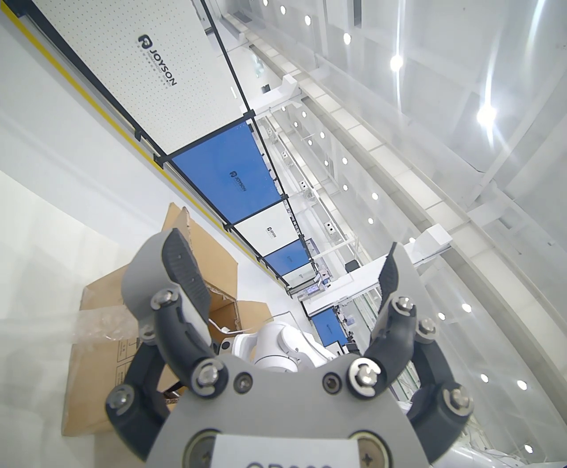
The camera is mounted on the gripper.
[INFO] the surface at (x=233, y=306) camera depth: 59 cm
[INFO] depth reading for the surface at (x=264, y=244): 425 cm
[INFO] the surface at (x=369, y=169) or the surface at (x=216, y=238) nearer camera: the surface at (x=216, y=238)
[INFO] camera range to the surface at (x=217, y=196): 291 cm
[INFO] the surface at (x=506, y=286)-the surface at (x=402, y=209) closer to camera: the surface at (x=506, y=286)
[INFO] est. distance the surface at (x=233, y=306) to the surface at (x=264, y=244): 368 cm
